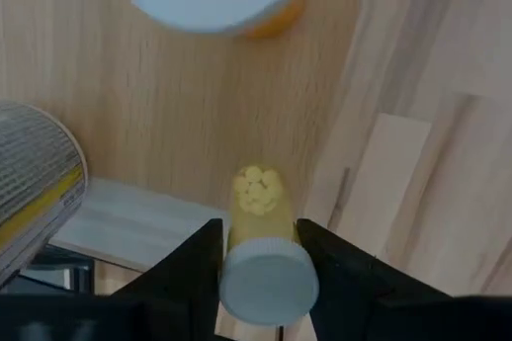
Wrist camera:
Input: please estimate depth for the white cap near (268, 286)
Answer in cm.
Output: Around 8.0 cm
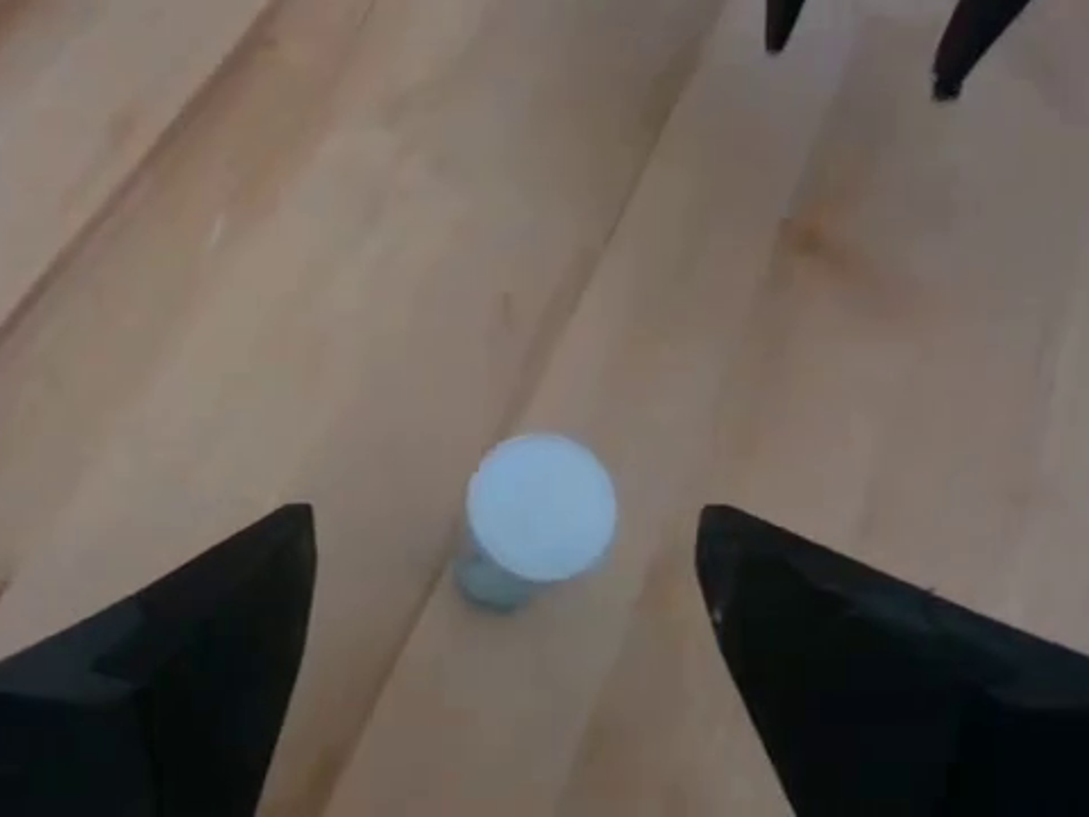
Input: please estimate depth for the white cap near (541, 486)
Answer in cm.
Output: Around 14.1 cm
